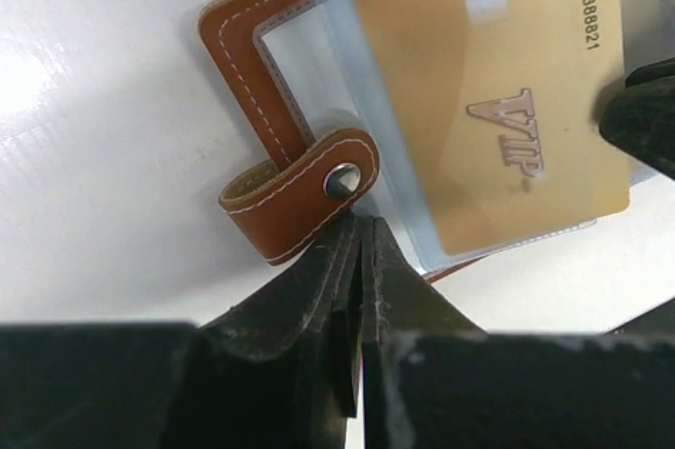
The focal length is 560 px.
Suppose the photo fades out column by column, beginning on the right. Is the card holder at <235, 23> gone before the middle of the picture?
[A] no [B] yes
[A]
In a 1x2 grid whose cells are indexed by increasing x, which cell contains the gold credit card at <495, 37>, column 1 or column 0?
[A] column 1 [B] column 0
[A]
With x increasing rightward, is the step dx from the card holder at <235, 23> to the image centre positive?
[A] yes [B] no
[A]
